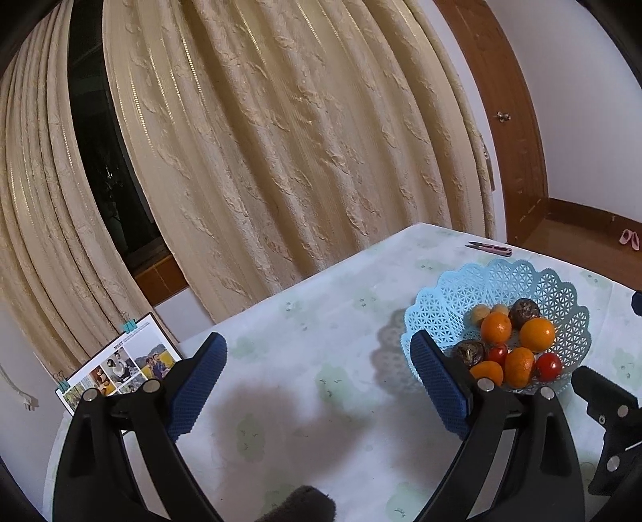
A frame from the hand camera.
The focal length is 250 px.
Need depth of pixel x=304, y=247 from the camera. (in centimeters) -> ~67.0 centimeters
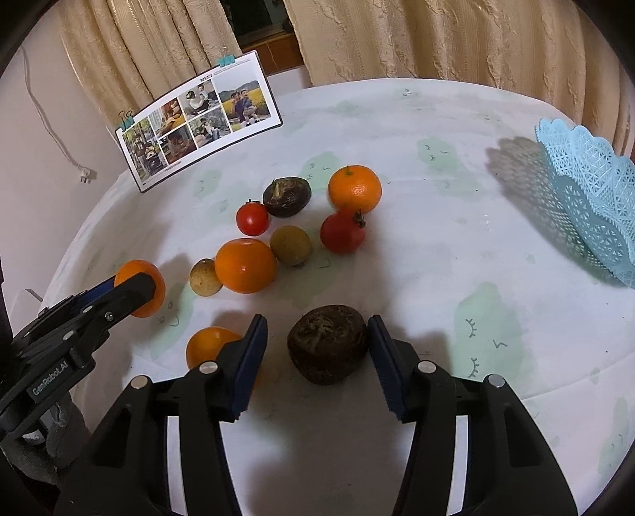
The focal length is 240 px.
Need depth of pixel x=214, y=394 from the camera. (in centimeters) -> ~6.7 centimeters
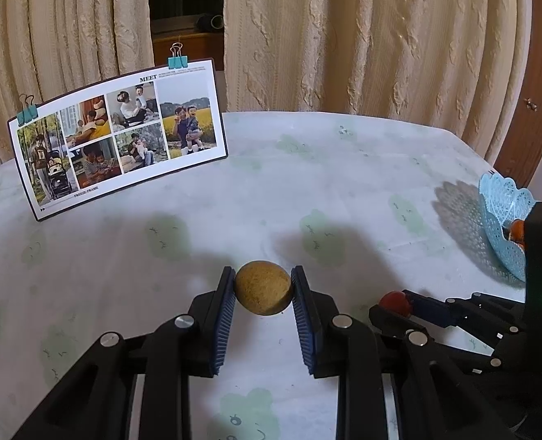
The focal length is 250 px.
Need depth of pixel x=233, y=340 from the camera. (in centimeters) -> ~16.9 centimeters
